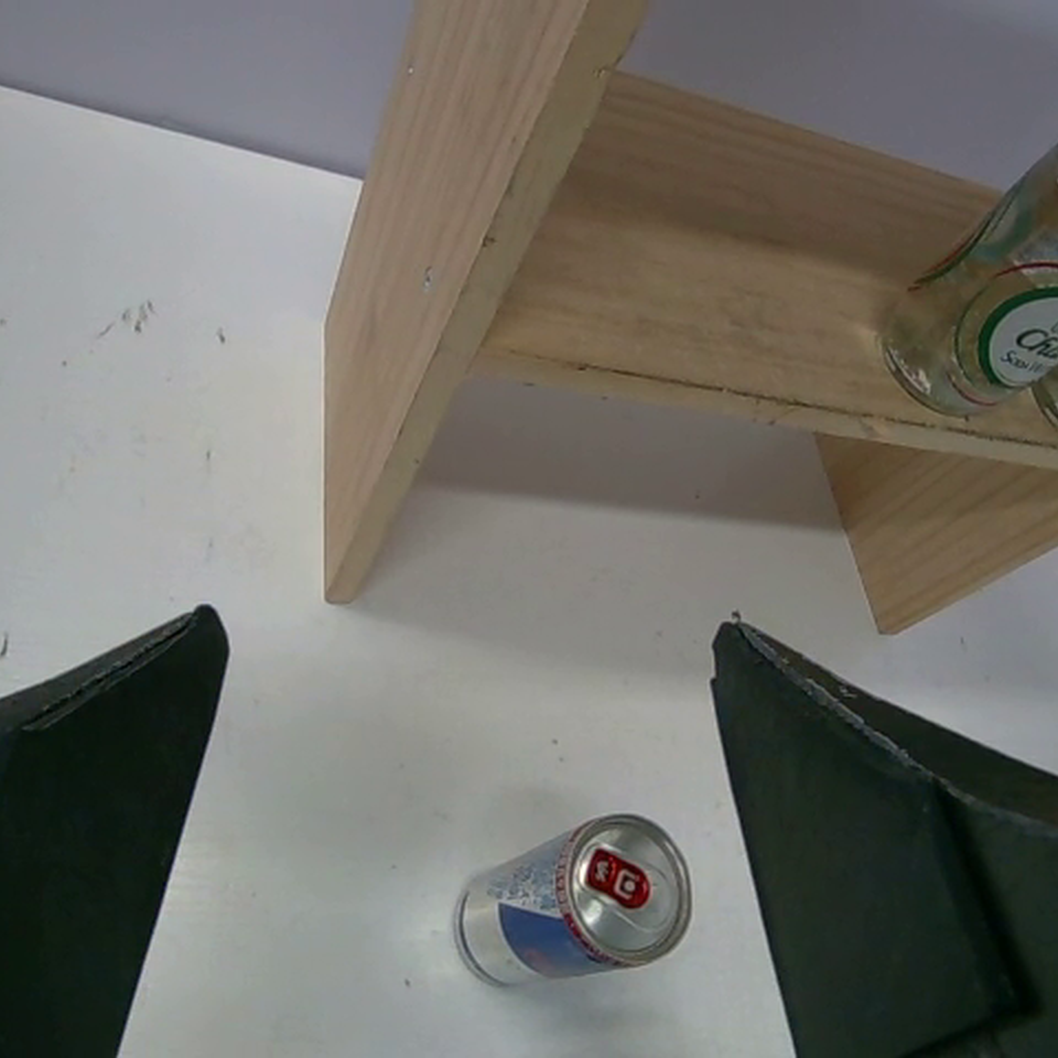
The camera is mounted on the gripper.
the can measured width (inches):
1.9
